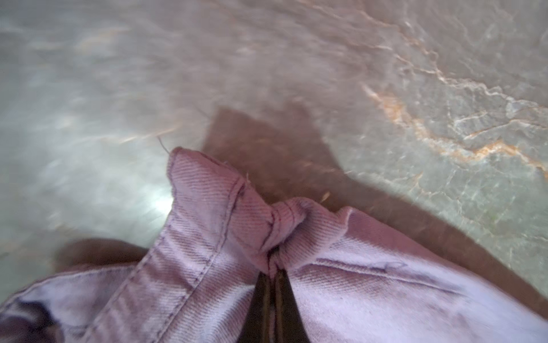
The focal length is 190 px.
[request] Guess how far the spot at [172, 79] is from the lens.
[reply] approx. 104 millimeters
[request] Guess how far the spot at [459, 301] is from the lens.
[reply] approx. 122 millimeters
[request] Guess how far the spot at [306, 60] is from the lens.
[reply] approx. 108 millimeters
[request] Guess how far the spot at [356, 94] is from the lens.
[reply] approx. 115 millimeters
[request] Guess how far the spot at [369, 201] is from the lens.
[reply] approx. 132 millimeters
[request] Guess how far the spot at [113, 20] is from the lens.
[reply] approx. 96 millimeters
